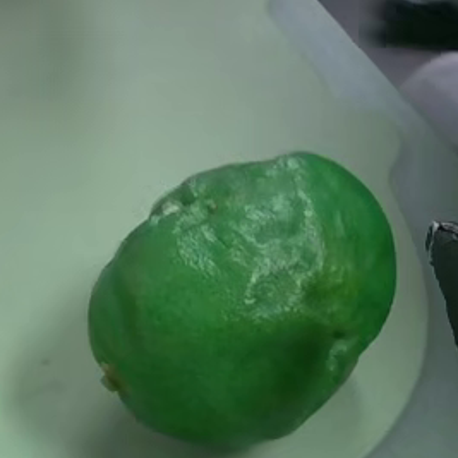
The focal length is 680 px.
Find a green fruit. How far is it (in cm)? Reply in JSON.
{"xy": [235, 309], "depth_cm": 11.7}
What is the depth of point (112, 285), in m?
0.128
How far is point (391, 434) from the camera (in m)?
0.149
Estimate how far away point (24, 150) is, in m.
0.218
